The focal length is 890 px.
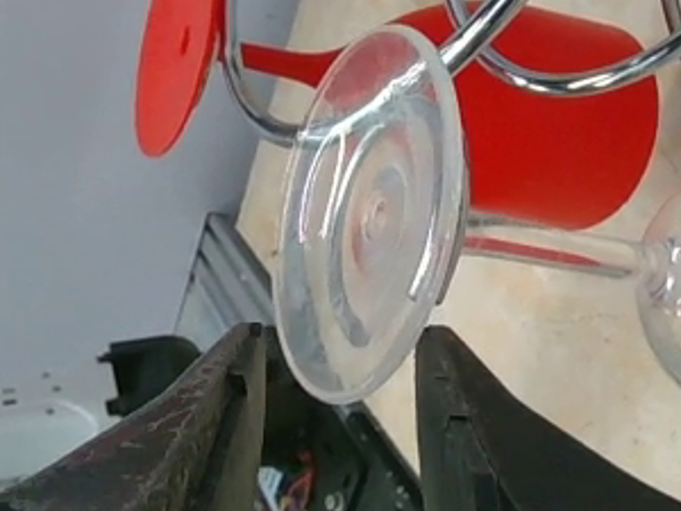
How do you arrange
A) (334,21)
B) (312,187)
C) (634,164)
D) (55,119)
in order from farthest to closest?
(55,119) → (334,21) → (634,164) → (312,187)

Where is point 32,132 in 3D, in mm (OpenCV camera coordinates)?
(-284, -114, 824)

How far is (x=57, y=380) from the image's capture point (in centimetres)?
60.0

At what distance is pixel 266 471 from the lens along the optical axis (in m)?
0.690

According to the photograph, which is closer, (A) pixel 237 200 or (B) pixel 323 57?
(B) pixel 323 57

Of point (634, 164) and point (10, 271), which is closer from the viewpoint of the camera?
point (634, 164)

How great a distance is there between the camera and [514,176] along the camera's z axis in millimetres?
305

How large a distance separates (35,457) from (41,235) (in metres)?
0.344

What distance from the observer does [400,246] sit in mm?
147

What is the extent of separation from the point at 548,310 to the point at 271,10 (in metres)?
0.503

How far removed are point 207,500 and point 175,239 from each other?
0.861 m

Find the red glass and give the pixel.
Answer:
(548, 137)

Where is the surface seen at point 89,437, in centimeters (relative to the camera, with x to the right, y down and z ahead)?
(-16.0, 11.6, 58.1)

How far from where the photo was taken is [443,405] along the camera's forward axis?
0.102 metres

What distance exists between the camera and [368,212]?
0.521 ft

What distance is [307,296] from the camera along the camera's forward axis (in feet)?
0.557

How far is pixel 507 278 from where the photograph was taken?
0.496 metres

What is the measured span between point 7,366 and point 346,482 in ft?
1.518
